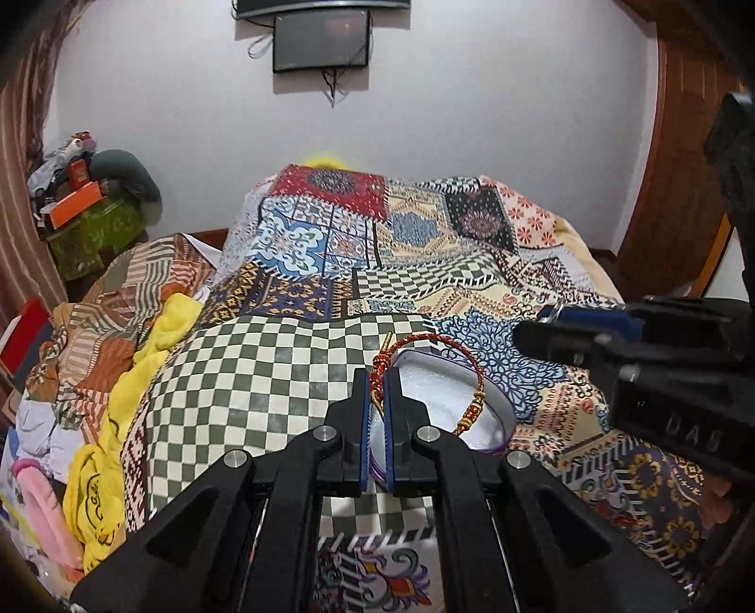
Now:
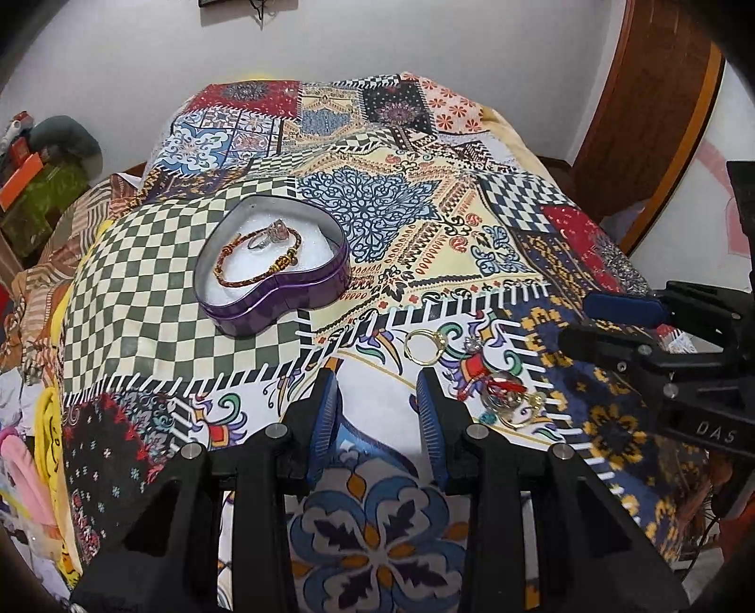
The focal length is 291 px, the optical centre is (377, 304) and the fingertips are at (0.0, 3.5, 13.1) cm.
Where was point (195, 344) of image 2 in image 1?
[355, 502]
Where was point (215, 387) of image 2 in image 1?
[384, 542]
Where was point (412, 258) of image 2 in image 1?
[560, 426]
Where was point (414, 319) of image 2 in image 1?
[567, 480]
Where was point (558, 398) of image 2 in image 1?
[649, 520]
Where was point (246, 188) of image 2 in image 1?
[381, 325]
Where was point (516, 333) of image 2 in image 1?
[626, 478]
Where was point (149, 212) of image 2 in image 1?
[267, 331]
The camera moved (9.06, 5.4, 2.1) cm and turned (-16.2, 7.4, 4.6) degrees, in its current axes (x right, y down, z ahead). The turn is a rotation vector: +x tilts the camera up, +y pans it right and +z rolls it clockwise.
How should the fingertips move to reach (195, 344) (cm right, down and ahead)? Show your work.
Same point in image 1: (355, 502)
Lens distortion: too large to triangulate
Depth ≈ 16.1 cm
Right of the camera ≈ -11.8 cm
Down from the camera ≈ 2.6 cm
From the fingertips = (right, down, depth) − fingertips = (-11.8, 2.6, 16.1) − (0.0, 3.5, 13.1) = (-11.8, -0.9, 3.0) cm
Is that point where the fingertips would close? no
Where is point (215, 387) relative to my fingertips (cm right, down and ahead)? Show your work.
Same point in image 1: (384, 542)
Lens distortion: too large to triangulate
Depth ≈ 14.8 cm
Right of the camera ≈ -9.6 cm
Down from the camera ≈ 5.0 cm
From the fingertips = (right, down, depth) − fingertips = (-9.6, 5.0, 14.8) − (0.0, 3.5, 13.1) = (-9.6, 1.5, 1.7) cm
Is that point where the fingertips would close? no
